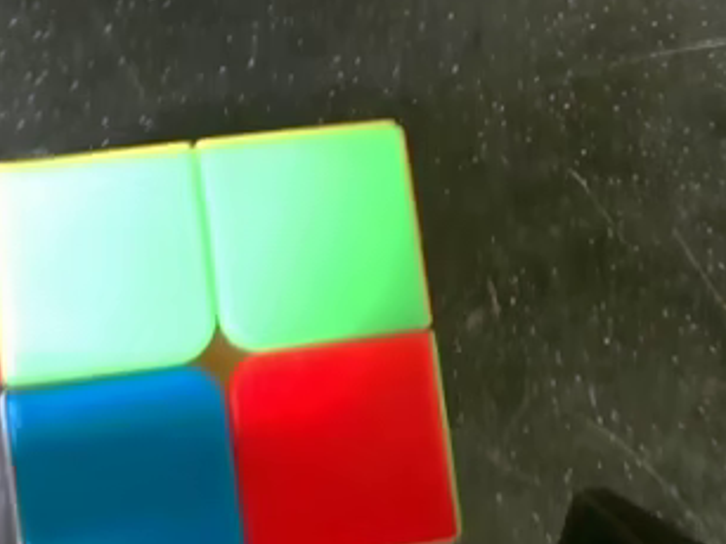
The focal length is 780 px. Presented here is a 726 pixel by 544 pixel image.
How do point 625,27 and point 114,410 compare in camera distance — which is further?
point 625,27

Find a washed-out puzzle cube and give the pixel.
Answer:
(216,355)

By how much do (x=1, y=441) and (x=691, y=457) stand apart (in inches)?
4.94

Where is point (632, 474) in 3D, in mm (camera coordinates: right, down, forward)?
(48, 37, 152)

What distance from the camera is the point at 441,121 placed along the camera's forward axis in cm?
14.6

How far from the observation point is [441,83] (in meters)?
0.147

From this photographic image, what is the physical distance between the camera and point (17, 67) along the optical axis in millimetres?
129

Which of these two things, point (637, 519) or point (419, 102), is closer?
point (637, 519)

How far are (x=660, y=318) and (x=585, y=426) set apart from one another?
0.025 metres

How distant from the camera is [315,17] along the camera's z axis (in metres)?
0.142

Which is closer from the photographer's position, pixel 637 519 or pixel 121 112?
pixel 637 519

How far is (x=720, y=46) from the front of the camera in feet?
0.526

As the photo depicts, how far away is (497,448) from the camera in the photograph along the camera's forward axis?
14.6 cm

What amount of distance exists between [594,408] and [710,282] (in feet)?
0.108

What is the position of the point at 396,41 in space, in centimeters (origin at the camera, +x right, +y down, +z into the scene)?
(0.6, -4.3, 14.5)

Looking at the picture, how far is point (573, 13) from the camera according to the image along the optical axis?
0.154 m

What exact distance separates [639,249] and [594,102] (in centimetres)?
2.9

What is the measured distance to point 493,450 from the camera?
14.6cm
